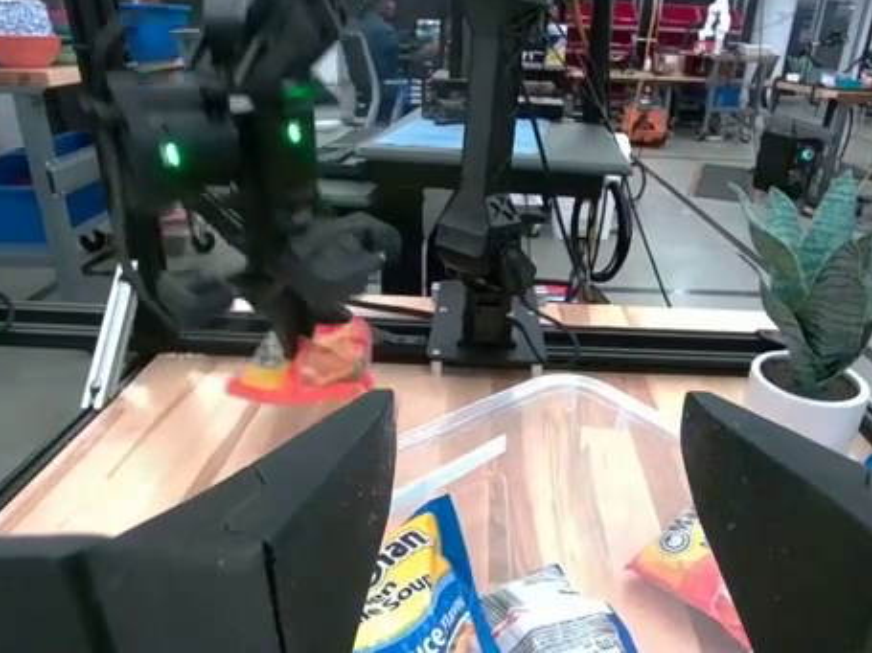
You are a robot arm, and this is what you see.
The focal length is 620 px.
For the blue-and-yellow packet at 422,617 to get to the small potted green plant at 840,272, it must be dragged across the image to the right.
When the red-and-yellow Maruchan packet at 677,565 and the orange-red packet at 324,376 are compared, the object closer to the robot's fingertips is the red-and-yellow Maruchan packet.
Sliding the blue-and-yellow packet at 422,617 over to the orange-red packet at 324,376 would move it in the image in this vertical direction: up.
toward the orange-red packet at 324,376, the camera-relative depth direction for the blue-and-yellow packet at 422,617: farther
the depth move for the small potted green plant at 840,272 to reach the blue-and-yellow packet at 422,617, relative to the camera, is closer
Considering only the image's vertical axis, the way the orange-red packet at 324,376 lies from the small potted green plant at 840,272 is down.
